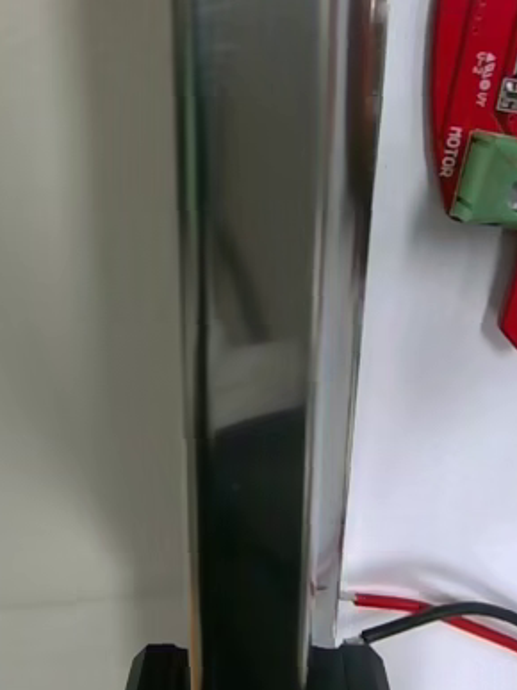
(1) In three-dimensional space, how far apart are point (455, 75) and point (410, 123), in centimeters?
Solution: 1.1
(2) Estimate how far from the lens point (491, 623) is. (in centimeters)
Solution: 16.6
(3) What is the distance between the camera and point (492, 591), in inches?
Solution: 6.5
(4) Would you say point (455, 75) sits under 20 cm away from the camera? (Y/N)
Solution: Y
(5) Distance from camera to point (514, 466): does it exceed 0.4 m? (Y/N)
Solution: N
